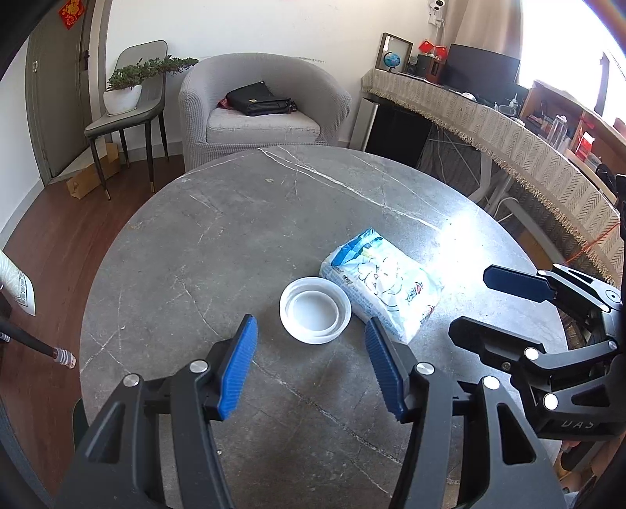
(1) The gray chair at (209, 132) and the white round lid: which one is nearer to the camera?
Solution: the white round lid
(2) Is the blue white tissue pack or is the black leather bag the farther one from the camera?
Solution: the black leather bag
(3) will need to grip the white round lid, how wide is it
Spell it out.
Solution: four centimetres
